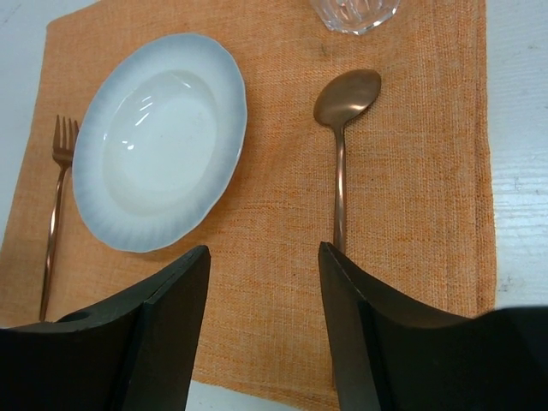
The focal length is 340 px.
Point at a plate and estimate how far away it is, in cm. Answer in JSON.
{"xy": [160, 141], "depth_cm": 30.1}
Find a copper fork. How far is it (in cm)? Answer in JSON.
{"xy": [63, 140], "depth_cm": 36.6}
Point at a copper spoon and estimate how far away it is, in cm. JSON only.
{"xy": [351, 92], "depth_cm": 21.9}
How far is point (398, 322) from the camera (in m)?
0.063
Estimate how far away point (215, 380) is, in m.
0.237
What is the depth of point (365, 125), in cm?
21.8
